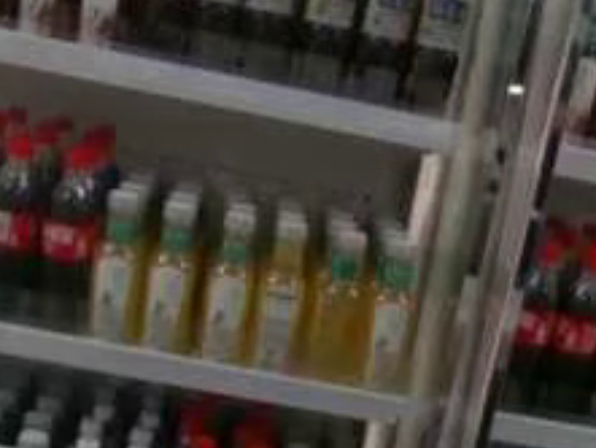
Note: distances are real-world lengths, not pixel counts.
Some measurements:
Measure pixel x=324, y=376 to pixel x=581, y=130, straight line. Roughly is fine.
about 47 cm
In the actual world, pixel x=276, y=263 is how far from pixel x=422, y=214? Roughly is fine.
about 39 cm
depth of pixel x=416, y=268
Roughly is fine.
about 117 cm
